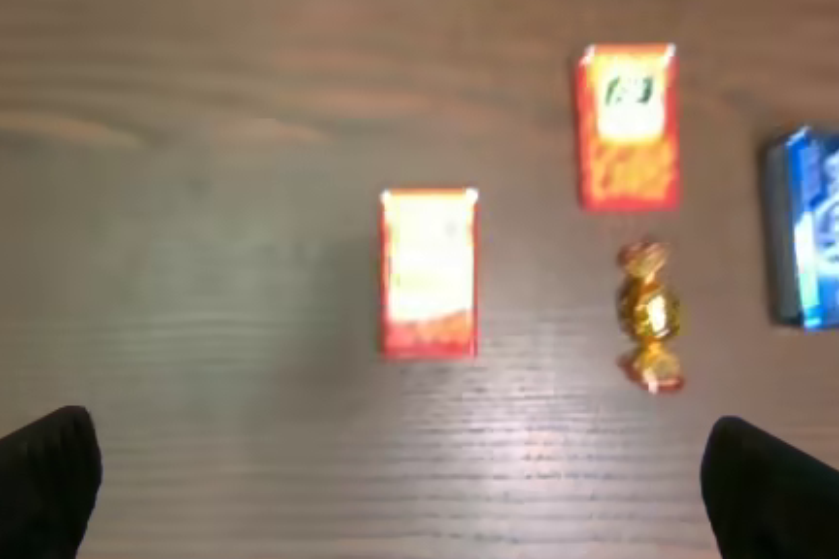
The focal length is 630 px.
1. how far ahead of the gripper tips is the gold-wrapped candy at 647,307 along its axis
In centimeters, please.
15.0 cm.
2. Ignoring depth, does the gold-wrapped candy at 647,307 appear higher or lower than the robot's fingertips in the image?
The gold-wrapped candy at 647,307 is higher in the image.
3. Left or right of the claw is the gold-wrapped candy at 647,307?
I'm going with right.
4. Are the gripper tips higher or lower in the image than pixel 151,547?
In the image, the gripper tips appear higher than pixel 151,547.
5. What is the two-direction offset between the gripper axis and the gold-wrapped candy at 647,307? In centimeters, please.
Go 9.7 cm to the right and 7.2 cm down.
